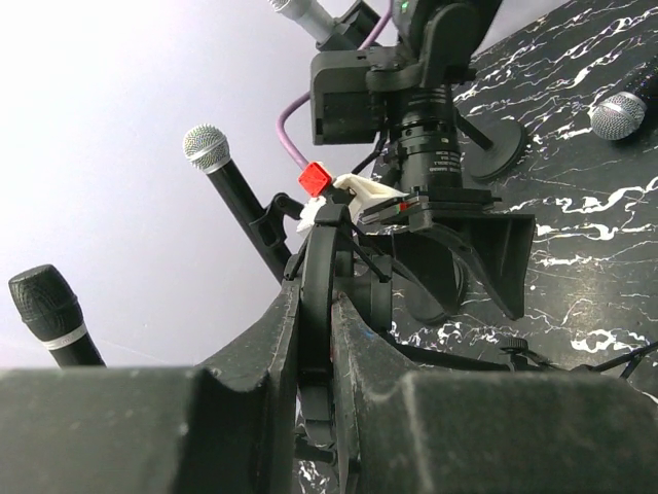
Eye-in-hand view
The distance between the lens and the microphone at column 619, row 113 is 0.46 metres.
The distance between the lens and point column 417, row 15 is 0.26 metres.
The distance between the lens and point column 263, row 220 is 0.49 metres.
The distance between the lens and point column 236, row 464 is 0.05 metres.
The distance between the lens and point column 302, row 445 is 0.51 metres.
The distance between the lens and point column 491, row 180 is 0.64 metres.
